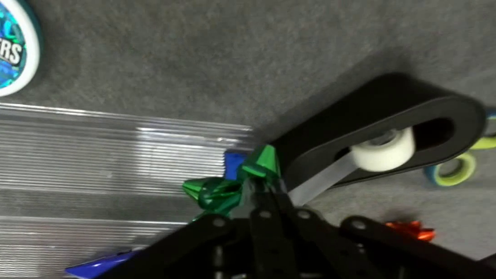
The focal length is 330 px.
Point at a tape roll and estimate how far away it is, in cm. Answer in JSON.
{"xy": [379, 155], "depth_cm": 24.8}
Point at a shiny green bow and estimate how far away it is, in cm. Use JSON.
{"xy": [216, 191], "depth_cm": 18.3}
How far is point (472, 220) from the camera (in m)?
0.404
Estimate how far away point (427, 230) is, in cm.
39.3
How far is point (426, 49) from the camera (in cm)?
26.2
